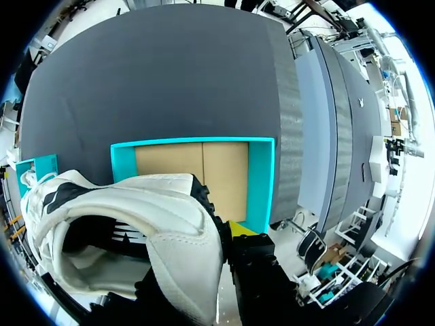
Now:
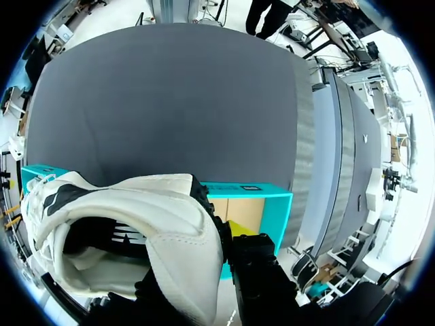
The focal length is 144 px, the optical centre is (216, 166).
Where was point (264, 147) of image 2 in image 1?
[239, 99]
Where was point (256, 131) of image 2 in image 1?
[228, 84]
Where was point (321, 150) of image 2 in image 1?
[313, 114]
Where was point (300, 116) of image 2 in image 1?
[278, 70]
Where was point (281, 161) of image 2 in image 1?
[262, 115]
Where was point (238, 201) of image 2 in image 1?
[216, 160]
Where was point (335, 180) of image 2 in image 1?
[333, 144]
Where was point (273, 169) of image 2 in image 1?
[254, 123]
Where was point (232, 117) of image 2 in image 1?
[200, 73]
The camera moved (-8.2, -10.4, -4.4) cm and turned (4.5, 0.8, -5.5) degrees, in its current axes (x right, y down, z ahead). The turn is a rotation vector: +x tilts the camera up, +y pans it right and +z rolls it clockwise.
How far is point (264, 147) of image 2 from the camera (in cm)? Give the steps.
In image 1: (239, 99)
Lens distortion: too large to triangulate
Estimated depth ≈ 48.4 cm
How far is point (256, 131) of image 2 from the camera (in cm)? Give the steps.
In image 1: (228, 84)
Lens distortion: too large to triangulate
Estimated depth ≈ 47.3 cm
